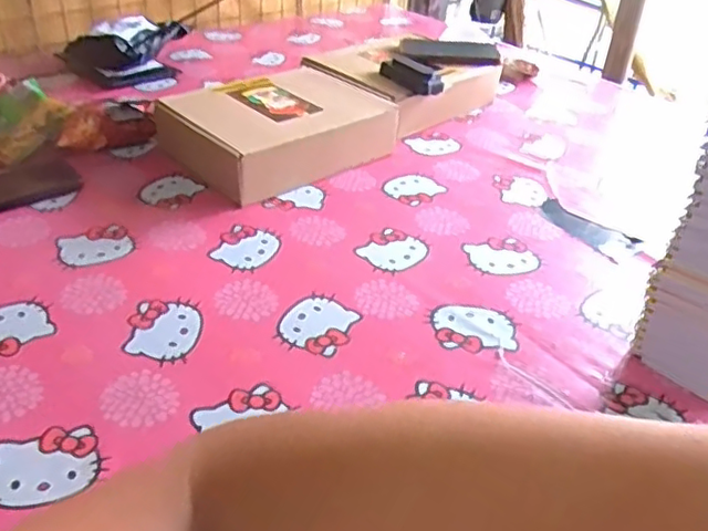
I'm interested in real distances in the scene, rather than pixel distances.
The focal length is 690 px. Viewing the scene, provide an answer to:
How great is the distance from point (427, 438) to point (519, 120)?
1.000 meters

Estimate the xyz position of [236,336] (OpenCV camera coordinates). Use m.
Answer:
(-0.112, 0.068, 0.655)

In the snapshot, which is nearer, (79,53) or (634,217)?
(634,217)

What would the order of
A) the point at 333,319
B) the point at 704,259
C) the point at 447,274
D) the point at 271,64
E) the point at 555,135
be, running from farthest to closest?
1. the point at 271,64
2. the point at 555,135
3. the point at 447,274
4. the point at 333,319
5. the point at 704,259

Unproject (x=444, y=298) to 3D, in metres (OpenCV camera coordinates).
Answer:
(0.093, 0.034, 0.714)

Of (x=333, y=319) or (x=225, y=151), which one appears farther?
(x=225, y=151)

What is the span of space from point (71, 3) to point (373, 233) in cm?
80.7

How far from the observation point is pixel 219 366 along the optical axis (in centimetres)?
62.3

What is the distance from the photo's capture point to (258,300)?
700mm

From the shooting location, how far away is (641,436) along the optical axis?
179mm

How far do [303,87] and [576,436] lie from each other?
0.853 meters

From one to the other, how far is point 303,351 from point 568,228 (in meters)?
0.392

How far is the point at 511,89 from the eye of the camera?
49.00 inches

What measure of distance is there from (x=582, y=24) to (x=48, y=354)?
74.43 inches

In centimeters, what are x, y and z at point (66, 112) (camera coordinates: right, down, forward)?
(-36.6, -19.5, 88.2)

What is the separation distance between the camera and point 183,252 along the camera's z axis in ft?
2.481

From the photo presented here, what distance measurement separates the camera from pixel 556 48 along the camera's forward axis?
6.764ft

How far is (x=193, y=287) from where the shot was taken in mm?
703

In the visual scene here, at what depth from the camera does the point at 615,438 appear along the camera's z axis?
0.182 m

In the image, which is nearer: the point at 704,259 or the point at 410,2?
the point at 704,259

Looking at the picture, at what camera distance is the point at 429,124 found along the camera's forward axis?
106.9 centimetres

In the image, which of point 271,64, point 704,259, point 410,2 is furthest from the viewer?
point 410,2

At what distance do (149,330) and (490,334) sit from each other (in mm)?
328
